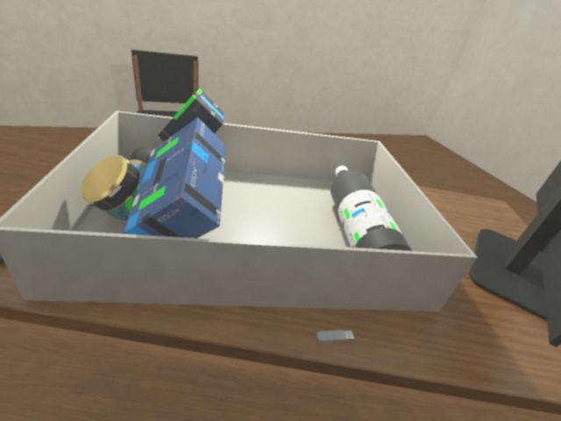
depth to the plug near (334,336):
421mm.
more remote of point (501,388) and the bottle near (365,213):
The bottle near (365,213).
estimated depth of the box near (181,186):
365mm.
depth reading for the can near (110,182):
449mm.
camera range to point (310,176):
788mm.
